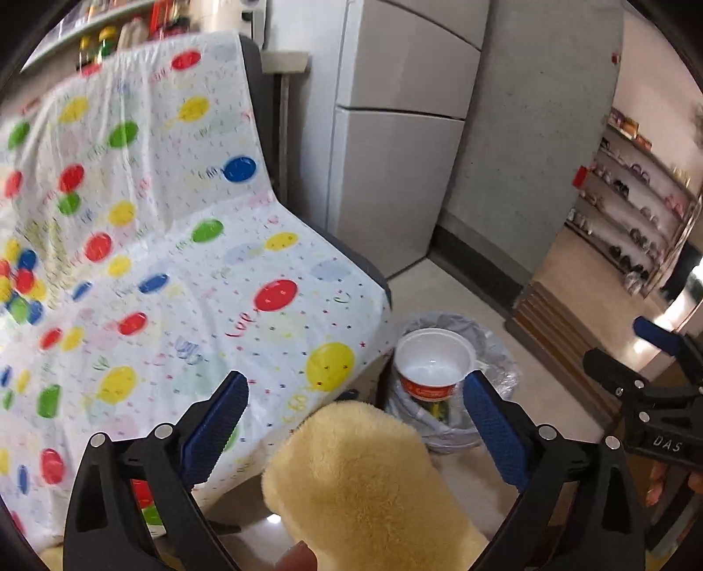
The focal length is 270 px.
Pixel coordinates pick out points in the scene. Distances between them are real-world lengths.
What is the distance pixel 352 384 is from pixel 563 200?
870 millimetres

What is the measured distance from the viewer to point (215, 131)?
0.324 metres

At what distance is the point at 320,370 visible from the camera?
0.231m

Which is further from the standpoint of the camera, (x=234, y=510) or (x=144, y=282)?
(x=234, y=510)

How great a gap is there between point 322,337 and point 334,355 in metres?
0.021

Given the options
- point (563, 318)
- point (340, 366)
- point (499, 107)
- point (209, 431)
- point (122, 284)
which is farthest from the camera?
point (563, 318)

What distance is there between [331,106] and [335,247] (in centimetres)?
36.1

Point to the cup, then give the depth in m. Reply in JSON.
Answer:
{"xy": [433, 367], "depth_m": 0.490}

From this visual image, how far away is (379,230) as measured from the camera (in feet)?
2.494

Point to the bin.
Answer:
[492,374]

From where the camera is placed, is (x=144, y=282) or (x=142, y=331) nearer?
(x=142, y=331)

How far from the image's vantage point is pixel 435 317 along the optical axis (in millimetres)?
543

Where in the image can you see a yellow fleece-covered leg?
(364,482)

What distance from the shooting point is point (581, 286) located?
3.873ft

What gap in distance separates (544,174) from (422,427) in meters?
0.830

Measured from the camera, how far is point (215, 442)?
0.074 m

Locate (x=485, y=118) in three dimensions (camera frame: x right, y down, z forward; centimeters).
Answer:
(45.2, -62.0, 69.5)

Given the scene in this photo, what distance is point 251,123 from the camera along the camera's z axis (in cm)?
34.9

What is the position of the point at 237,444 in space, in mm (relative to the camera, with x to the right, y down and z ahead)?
(-93, 117, 180)

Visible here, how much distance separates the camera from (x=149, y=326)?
235 mm
